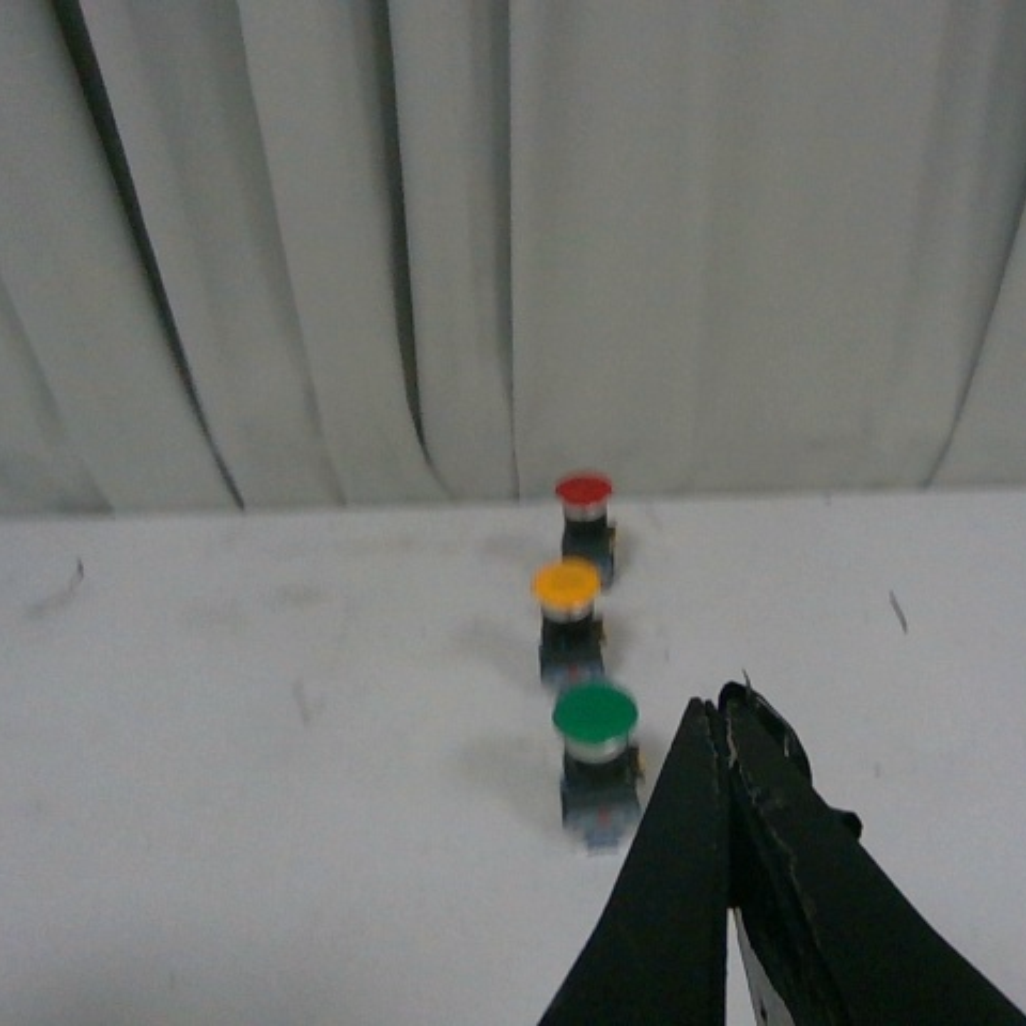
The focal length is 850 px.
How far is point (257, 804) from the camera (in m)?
0.442
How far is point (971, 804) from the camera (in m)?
0.427
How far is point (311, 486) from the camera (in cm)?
69.2
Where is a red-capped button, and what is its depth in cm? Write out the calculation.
Position in the image: (580, 490)
Opposite edges: (556, 489), (612, 489)
Size in the image = 612 - 556 = 56 px
Physical size ≈ 3.7 cm
Distance = focal length · physical size / size in the image = 850 · 3.7 / 56 = 56.2 cm
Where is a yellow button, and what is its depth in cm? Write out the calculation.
Position in the image: (565, 586)
Opposite edges: (533, 584), (599, 584)
Size in the image = 599 - 533 = 66 px
Physical size ≈ 3.7 cm
Distance = focal length · physical size / size in the image = 850 · 3.7 / 66 = 47.7 cm
